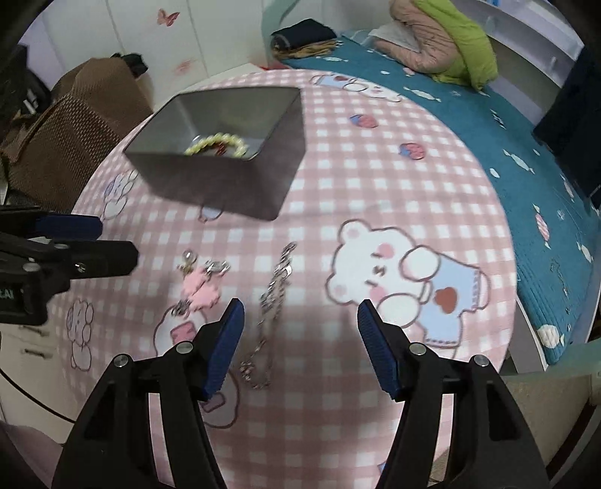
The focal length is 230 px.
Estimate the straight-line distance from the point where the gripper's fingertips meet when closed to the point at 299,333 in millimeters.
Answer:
24

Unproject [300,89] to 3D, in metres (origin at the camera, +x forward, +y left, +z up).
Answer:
(0.153, 0.000, 0.121)

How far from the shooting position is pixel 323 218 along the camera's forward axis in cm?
17.7

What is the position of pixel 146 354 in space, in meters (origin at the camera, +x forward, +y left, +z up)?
(0.138, 0.121, -0.086)

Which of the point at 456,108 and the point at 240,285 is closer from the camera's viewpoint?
the point at 240,285

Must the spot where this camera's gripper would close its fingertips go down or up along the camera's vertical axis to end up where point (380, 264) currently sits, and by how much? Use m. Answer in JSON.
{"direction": "up", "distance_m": 0.023}

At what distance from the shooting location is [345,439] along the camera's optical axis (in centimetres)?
10.8

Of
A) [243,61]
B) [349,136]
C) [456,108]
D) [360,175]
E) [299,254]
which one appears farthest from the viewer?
[243,61]

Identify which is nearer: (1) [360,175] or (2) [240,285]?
(2) [240,285]

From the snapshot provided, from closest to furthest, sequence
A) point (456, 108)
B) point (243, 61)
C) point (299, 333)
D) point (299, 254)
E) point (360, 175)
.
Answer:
point (299, 333)
point (299, 254)
point (360, 175)
point (456, 108)
point (243, 61)

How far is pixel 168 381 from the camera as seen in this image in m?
0.054

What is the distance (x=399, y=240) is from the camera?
16.4 cm

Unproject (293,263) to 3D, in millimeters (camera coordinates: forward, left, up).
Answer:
(164, 4, -13)

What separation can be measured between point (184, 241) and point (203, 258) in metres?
0.027

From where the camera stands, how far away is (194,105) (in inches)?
7.61

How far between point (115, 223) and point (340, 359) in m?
0.259

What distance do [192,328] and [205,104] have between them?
0.680 ft

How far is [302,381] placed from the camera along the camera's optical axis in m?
0.129

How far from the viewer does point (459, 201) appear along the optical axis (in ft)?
0.573

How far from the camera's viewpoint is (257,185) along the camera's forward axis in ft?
0.463

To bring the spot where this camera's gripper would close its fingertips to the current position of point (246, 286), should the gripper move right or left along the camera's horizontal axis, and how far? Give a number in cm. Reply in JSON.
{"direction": "left", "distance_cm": 3.8}

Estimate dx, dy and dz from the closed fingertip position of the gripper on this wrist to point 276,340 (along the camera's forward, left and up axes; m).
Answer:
(0.012, 0.016, -0.025)

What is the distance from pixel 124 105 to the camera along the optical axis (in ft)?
1.694

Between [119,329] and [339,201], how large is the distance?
0.222 metres

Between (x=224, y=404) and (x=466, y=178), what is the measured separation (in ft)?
0.945

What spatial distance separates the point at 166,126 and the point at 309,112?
0.530ft

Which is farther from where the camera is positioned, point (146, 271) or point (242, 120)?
point (242, 120)
